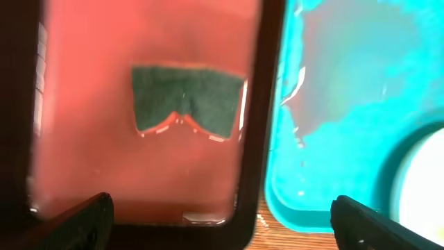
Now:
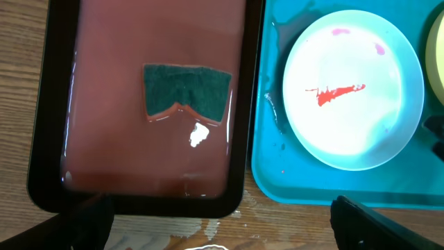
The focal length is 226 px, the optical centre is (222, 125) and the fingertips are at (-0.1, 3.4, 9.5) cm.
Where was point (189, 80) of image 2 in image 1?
[190, 86]
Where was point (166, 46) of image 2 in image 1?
[160, 39]
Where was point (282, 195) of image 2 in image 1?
[299, 222]
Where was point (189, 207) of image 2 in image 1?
[187, 240]
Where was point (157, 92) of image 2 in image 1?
[149, 101]
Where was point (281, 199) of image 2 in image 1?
[298, 227]
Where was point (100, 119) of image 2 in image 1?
[77, 134]
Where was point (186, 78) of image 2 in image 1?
[186, 84]
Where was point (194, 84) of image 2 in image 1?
[196, 91]
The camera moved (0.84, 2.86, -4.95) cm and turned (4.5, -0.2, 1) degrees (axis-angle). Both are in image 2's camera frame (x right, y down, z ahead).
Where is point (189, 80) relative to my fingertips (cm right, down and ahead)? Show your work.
In image 1: (190, 86)
Lens distortion: small
Corrected for the turn = (190, 86) rotated by (-4.5, 0.2, -1) degrees = (191, 105)
Disparity in y = 105 - 80 = 25 px
Pixels from centre = 105 - 125 = -20 px
Depth = (focal length · move down - pixels from centre · move ahead) / disparity = (226 · 2.86 - (-20) · (-4.95)) / 25 = (646.36 - 99) / 25 = 547.36 / 25 = 21.9 cm
Right of the camera = (x - centre x) · depth / focal length = (189 - 222) · 21.9 / 226 = -3.2 cm
Down from the camera = (y - centre y) · depth / focal length = (80 - 125) · 21.9 / 226 = -4.4 cm
Offset = (right, down, depth) - fingertips = (-3.2, -4.4, 21.9) - (-0.1, 3.4, 9.5) = (-3.1, -7.8, 12.4) cm
Between the fingers? no
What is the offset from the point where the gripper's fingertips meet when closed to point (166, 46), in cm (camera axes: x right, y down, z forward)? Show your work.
In image 1: (160, 39)
Lens distortion: small
Corrected for the turn = (160, 39) rotated by (-4.5, 0.2, -1) degrees = (161, 60)
Disparity in y = 60 - 46 = 14 px
Pixels from centre = 60 - 125 = -65 px
Depth = (focal length · move down - pixels from centre · move ahead) / disparity = (226 · 2.86 - (-65) · (-4.95)) / 14 = (646.36 - 321.75) / 14 = 324.61 / 14 = 23.2 cm
Right of the camera = (x - centre x) · depth / focal length = (166 - 222) · 23.2 / 226 = -5.7 cm
Down from the camera = (y - centre y) · depth / focal length = (46 - 125) · 23.2 / 226 = -8.1 cm
Offset = (right, down, depth) - fingertips = (-5.7, -8.1, 23.2) - (-0.1, 3.4, 9.5) = (-5.6, -11.5, 13.7) cm
Between the fingers? no
